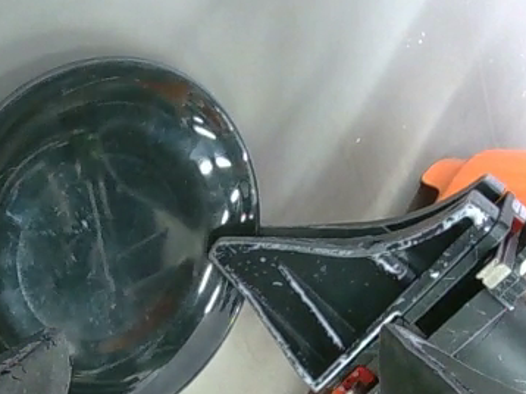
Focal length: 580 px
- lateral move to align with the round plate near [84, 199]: Left: 5.4 centimetres.
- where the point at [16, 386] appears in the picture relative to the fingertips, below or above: Below.
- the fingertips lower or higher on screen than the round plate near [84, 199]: Lower.
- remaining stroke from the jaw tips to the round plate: 8.2 centimetres.
